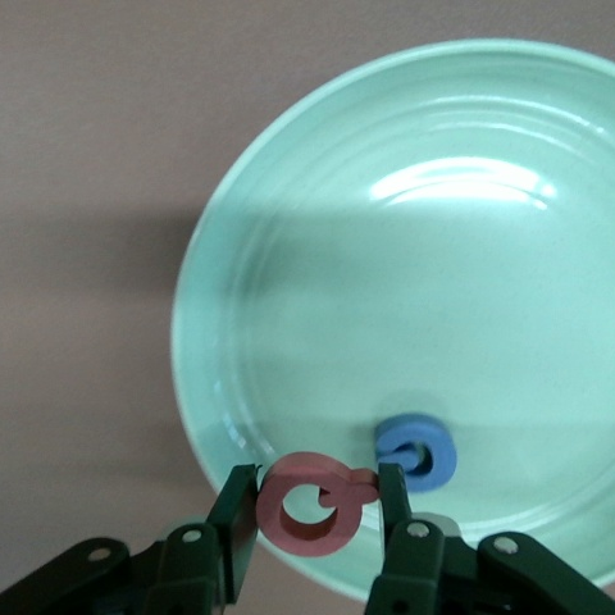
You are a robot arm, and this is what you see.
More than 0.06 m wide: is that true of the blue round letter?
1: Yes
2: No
2: No

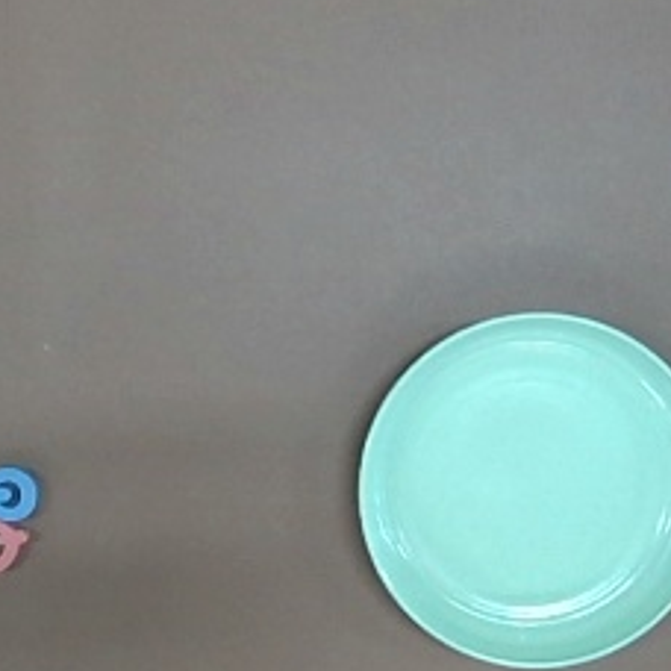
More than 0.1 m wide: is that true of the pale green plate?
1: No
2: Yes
2: Yes

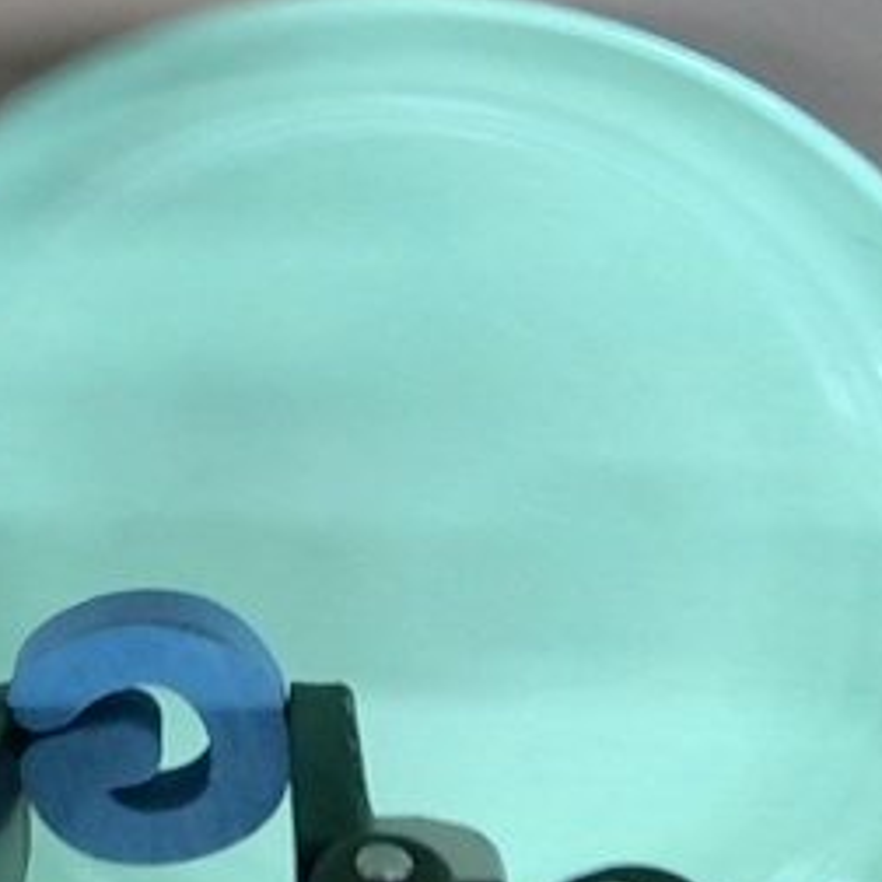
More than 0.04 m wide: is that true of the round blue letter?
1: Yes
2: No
2: No

